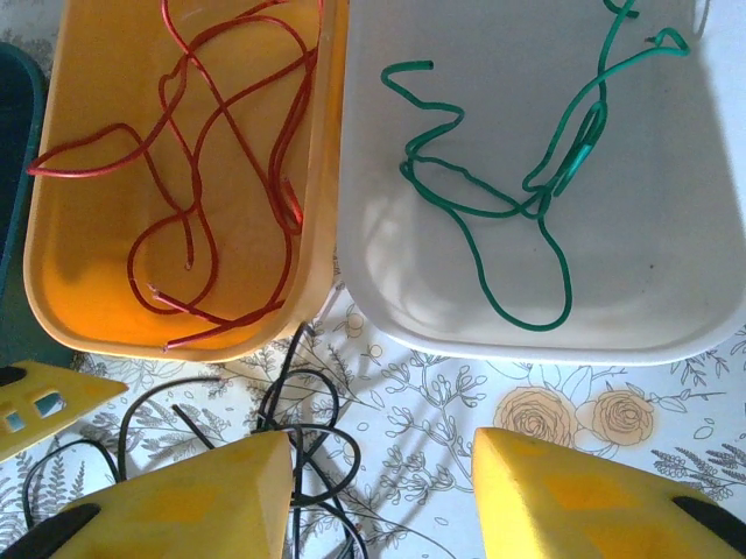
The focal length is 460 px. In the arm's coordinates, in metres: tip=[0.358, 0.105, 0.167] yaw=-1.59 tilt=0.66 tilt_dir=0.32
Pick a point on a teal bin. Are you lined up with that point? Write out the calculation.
Teal bin: at (25, 340)
Going straight down, the gripper lands at: (452, 396)
Error right in the picture ≈ -0.233 m
Error up in the picture ≈ 0.034 m
Picture right, in the arm's axes = (cos(yaw), sin(yaw)) = (cos(-1.59), sin(-1.59)) = (-0.019, -1.000)
Picture up, in the arm's axes = (-sin(yaw), cos(yaw)) = (1.000, -0.019)
Move = error right × picture right + error up × picture up = -0.233 × (-0.019, -1.000) + 0.034 × (1.000, -0.019) = (0.038, 0.232) m
Goal = tip + move = (0.358, 0.105) + (0.038, 0.232) = (0.396, 0.337) m
Length of the move = √(0.038² + 0.232²) = 0.235 m
Lined up (within 0.02 m)? 0.235 ≥ 0.02, so no
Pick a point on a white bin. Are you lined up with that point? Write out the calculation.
White bin: at (646, 224)
Going straight down, the gripper lands at: (452, 396)
Error right in the picture ≈ 0.099 m
Error up in the picture ≈ 0.083 m
Picture right, in the arm's axes = (cos(yaw), sin(yaw)) = (cos(-1.59), sin(-1.59)) = (-0.019, -1.000)
Picture up, in the arm's axes = (-sin(yaw), cos(yaw)) = (1.000, -0.019)
Move = error right × picture right + error up × picture up = 0.099 × (-0.019, -1.000) + 0.083 × (1.000, -0.019) = (0.081, -0.101) m
Goal = tip + move = (0.358, 0.105) + (0.081, -0.101) = (0.439, 0.004) m
Length of the move = √(0.081² + (-0.101)²) = 0.129 m
Lined up (within 0.02 m)? 0.129 ≥ 0.02, so no
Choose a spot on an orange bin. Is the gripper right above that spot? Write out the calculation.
Orange bin: at (114, 51)
Going straight down, the gripper lands at: (452, 396)
Error right in the picture ≈ -0.191 m
Error up in the picture ≈ 0.209 m
Picture right, in the arm's axes = (cos(yaw), sin(yaw)) = (cos(-1.59), sin(-1.59)) = (-0.019, -1.000)
Picture up, in the arm's axes = (-sin(yaw), cos(yaw)) = (1.000, -0.019)
Move = error right × picture right + error up × picture up = -0.191 × (-0.019, -1.000) + 0.209 × (1.000, -0.019) = (0.213, 0.187) m
Goal = tip + move = (0.358, 0.105) + (0.213, 0.187) = (0.571, 0.292) m
Length of the move = √(0.213² + 0.187²) = 0.283 m
Lined up (within 0.02 m)? 0.283 ≥ 0.02, so no
